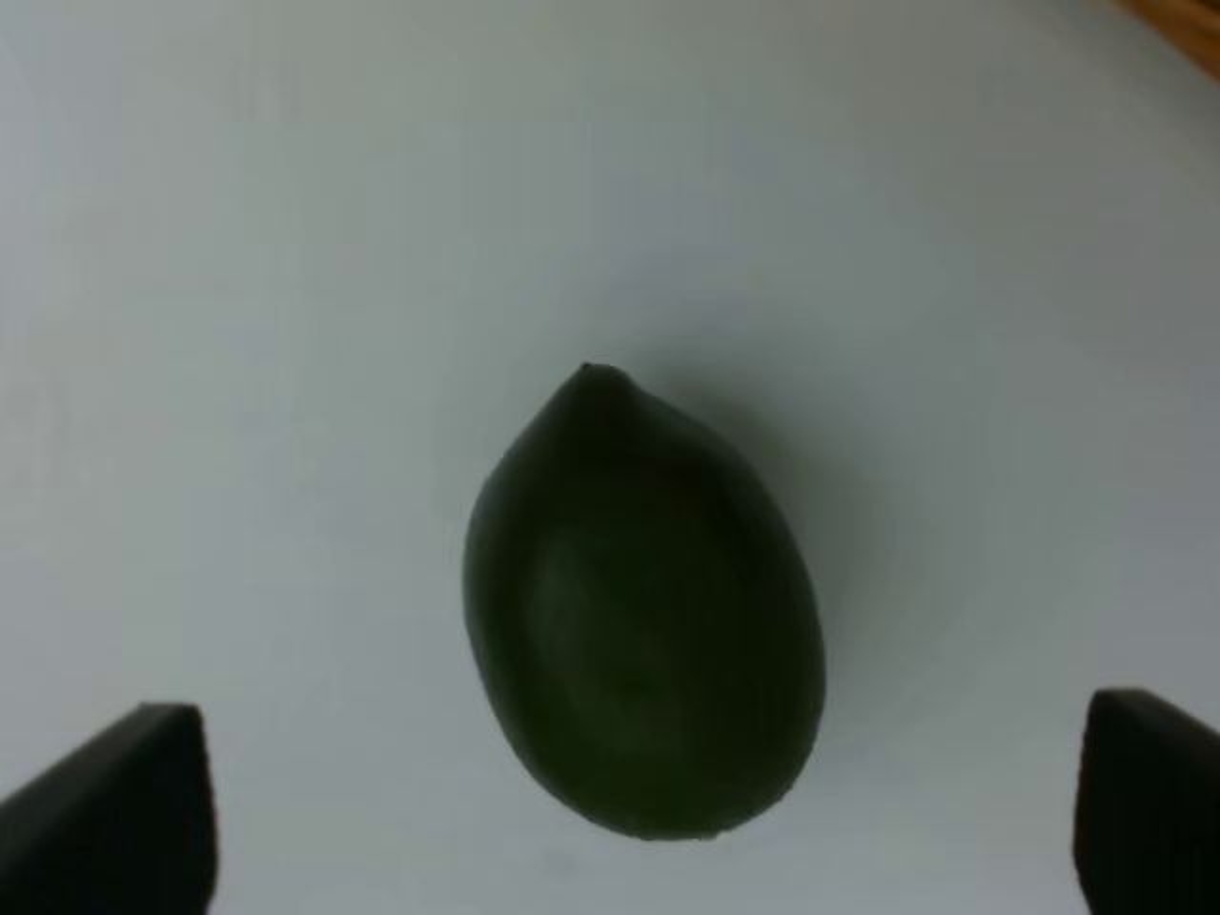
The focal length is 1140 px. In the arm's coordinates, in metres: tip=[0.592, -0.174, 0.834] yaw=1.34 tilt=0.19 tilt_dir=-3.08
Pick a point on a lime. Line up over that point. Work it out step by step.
Lime: pixel (643, 610)
Where the gripper would land: (656, 594)
Error right in the picture ≈ -0.001 m
Error up in the picture ≈ -0.002 m
Picture right, in the arm's axes = (cos(yaw), sin(yaw)) = (cos(1.34), sin(1.34)) = (0.229, 0.973)
Picture up, in the arm's axes = (-sin(yaw), cos(yaw)) = (-0.973, 0.229)
Move = error right × picture right + error up × picture up = -0.001 × (0.229, 0.973) + (-0.002) × (-0.973, 0.229) = (0.002, -0.001) m
New position = tip + move = (0.592, -0.174) + (0.002, -0.001) = (0.594, -0.175) m
Distance to move = √(0.002² + (-0.001)²) = 0.002 m
Already lined up (within 0.02 m)? 0.002 < 0.02, so yes
